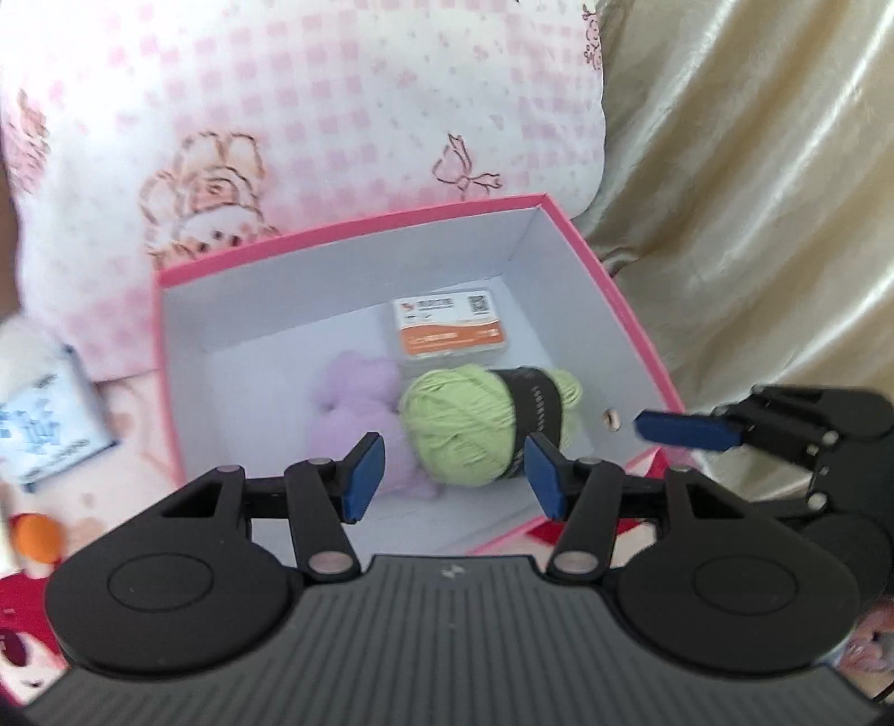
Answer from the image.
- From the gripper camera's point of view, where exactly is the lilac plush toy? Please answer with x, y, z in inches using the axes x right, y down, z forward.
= (-2.4, 1.3, 10.6)
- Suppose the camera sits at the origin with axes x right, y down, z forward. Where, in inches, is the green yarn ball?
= (0.2, 1.6, 9.4)
